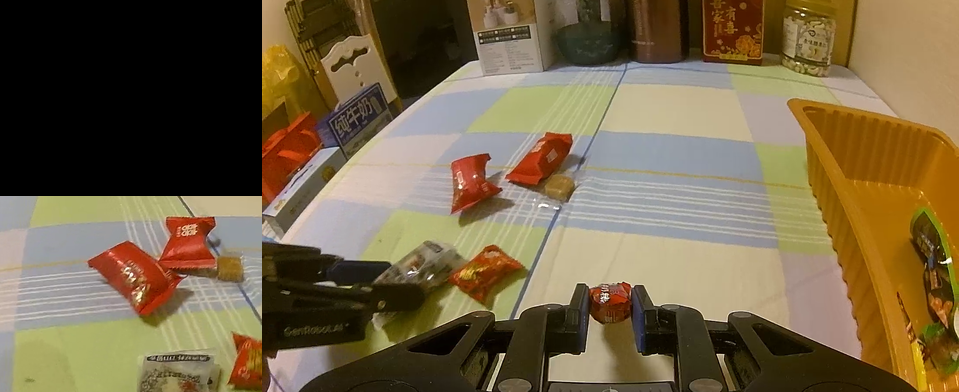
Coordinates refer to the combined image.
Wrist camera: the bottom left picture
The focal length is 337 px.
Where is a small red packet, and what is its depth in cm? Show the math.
Location: (254, 362)
Edge pixels: (253, 390), (258, 339)
Span in pixels = √((258 - 253)² + (390 - 339)²) = 51 px
Physical span ≈ 3.2 cm
Distance = focal length × physical span / span in pixels = 337 × 3.2 / 51 = 21.1 cm
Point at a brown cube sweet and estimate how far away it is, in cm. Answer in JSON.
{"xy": [230, 268], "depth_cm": 27.1}
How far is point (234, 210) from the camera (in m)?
0.372
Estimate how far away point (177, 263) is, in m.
0.269
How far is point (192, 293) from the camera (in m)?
0.256
